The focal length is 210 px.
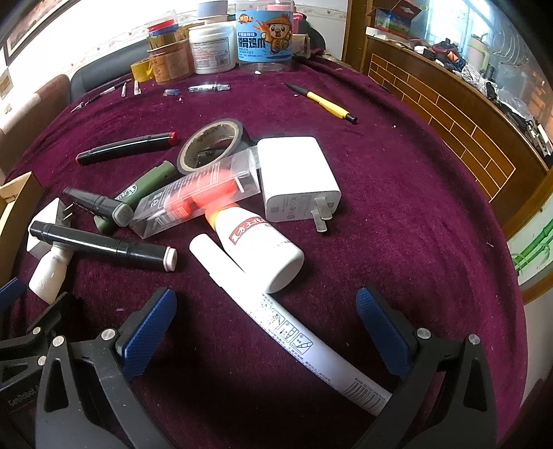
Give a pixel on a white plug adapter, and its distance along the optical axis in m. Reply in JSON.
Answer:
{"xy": [297, 183], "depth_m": 0.121}

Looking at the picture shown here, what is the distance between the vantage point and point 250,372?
90 mm

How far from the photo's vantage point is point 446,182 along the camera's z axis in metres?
0.16

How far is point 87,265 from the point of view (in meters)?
0.12

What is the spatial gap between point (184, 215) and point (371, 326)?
11.8 centimetres

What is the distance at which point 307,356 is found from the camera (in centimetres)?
8.3

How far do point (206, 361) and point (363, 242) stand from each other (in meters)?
0.12

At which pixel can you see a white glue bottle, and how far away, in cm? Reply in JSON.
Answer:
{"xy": [259, 249], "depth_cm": 9.8}

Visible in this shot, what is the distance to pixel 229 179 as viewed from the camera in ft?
0.38

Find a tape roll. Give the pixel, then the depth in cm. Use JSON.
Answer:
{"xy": [213, 143], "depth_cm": 16.5}

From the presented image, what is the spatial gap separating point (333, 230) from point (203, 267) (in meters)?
0.09

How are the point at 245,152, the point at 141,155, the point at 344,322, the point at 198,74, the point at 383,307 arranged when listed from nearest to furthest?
the point at 383,307 < the point at 344,322 < the point at 245,152 < the point at 141,155 < the point at 198,74

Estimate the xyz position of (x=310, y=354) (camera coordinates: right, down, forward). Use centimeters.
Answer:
(2.1, 5.9, 8.3)

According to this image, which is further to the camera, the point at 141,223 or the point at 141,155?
the point at 141,155

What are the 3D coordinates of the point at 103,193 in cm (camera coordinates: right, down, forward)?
(-15.3, -3.1, 15.8)

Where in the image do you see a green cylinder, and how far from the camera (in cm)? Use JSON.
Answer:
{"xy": [145, 188], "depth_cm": 14.4}

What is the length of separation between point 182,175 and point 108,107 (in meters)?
0.33

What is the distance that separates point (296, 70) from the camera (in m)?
0.30

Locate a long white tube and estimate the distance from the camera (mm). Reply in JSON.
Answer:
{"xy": [294, 332], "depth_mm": 90}

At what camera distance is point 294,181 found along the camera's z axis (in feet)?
0.40

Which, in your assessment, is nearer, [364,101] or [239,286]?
[239,286]

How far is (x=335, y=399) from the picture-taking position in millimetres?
79
